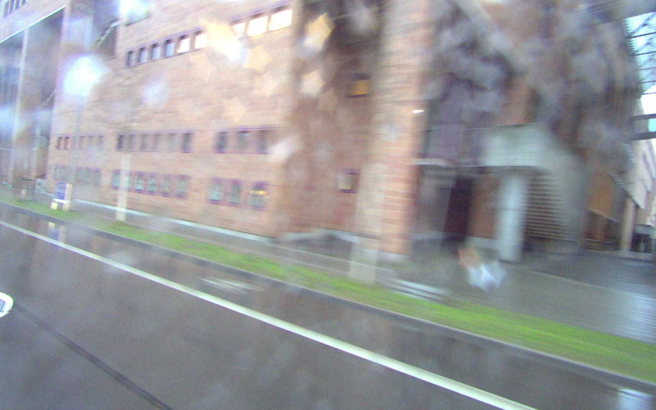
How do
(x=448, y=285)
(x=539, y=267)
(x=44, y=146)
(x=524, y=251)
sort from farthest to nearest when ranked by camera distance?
(x=44, y=146) → (x=524, y=251) → (x=539, y=267) → (x=448, y=285)

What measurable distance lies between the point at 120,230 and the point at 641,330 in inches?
550

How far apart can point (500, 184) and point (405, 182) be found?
819cm

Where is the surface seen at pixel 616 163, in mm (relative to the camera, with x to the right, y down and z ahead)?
(30102, -5108, 35347)

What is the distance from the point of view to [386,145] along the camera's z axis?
10.0 m

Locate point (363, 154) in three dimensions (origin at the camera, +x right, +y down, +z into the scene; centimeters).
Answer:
(144, -243, 1420)

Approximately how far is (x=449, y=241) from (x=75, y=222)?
16637 mm

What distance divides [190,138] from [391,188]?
1166cm

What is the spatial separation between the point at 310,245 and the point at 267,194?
238 cm

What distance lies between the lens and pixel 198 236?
11689mm

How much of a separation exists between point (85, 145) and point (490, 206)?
23428 millimetres

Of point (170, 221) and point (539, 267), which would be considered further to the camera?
point (170, 221)

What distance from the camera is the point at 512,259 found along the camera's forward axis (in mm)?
12743

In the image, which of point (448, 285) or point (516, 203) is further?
point (516, 203)

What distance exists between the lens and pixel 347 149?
14.7m

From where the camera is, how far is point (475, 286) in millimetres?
8412

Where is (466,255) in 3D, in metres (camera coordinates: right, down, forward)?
(5.45, 1.57, 13.40)

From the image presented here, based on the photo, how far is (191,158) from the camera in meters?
14.8

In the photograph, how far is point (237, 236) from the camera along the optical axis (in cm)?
1294

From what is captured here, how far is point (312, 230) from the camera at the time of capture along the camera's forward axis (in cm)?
1399

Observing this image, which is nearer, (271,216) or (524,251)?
(271,216)

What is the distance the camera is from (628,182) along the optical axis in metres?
43.4

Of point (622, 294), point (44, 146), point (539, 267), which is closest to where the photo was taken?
point (622, 294)
